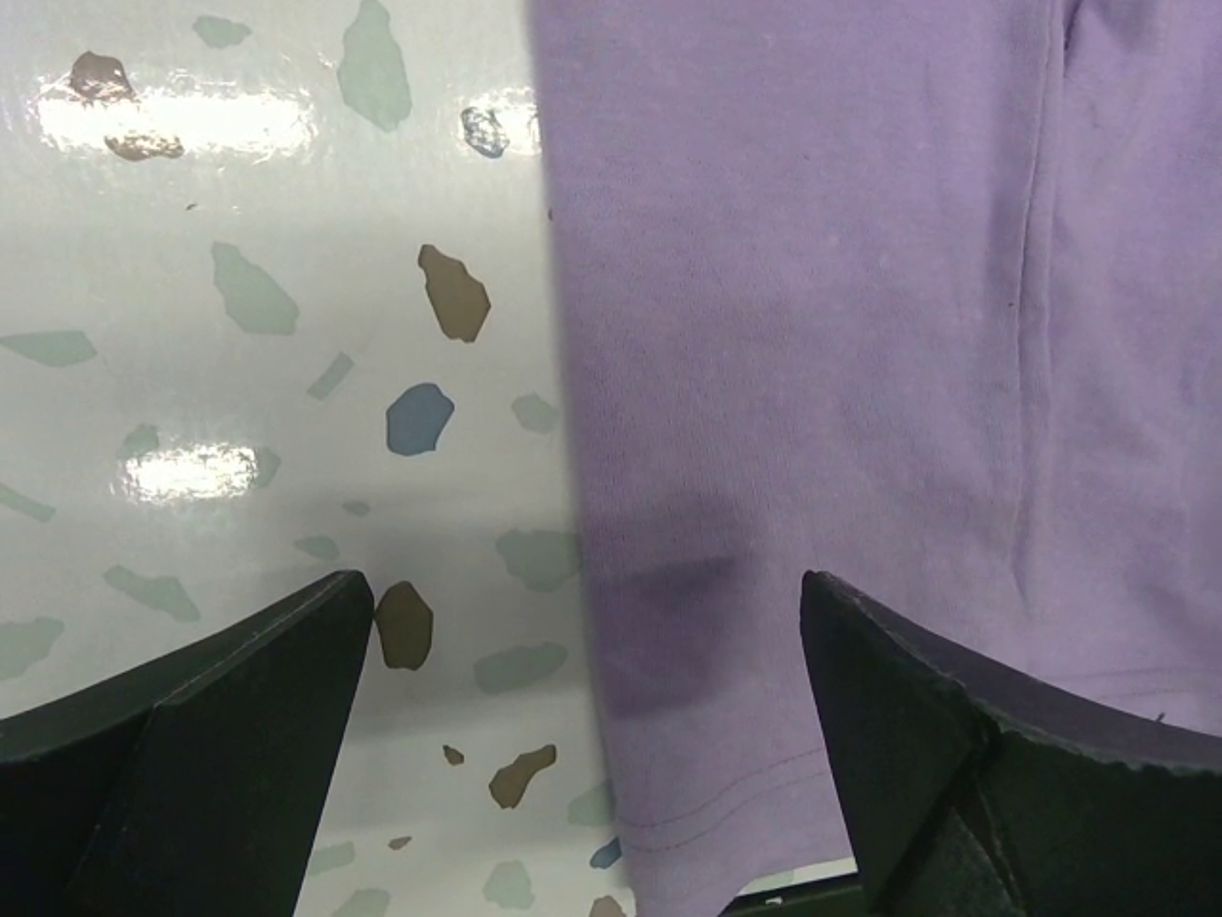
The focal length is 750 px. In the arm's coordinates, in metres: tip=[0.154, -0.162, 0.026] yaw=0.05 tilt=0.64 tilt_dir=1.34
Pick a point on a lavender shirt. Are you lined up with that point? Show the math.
Lavender shirt: at (862, 287)
Going straight down, the gripper lands at: (570, 559)
Error right in the image ≈ 0.065 m
Error up in the image ≈ 0.059 m
Image right, in the arm's axes = (cos(yaw), sin(yaw)) = (cos(0.05), sin(0.05)) = (0.999, 0.050)
Image up, in the arm's axes = (-sin(yaw), cos(yaw)) = (-0.050, 0.999)
Move = error right * image right + error up * image up = 0.065 * (0.999, 0.050) + 0.059 * (-0.050, 0.999) = (0.062, 0.062) m
Target = tip + move = (0.154, -0.162) + (0.062, 0.062) = (0.216, -0.100) m
Length of the move = sqrt(0.062^2 + 0.062^2) = 0.088 m
Lined up (within 0.02 m)? 0.088 >= 0.02, so no
